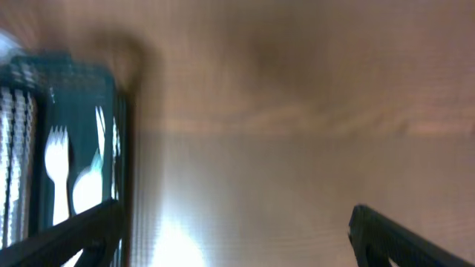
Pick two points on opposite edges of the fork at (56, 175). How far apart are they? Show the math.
Real span ~ 2.2 cm
Endpoints: (48, 175), (67, 175)
Span in the image = 67 - 48 = 19 px
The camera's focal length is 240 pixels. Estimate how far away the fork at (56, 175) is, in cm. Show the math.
Depth = focal length * real span / span in the image = 240 * 2.2 / 19 = 27.8 cm
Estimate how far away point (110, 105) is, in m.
0.233
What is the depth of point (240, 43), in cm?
32.4
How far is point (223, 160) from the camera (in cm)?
31.5
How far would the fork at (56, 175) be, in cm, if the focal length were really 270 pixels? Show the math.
Depth = focal length * real span / span in the image = 270 * 2.2 / 19 = 31.3 cm
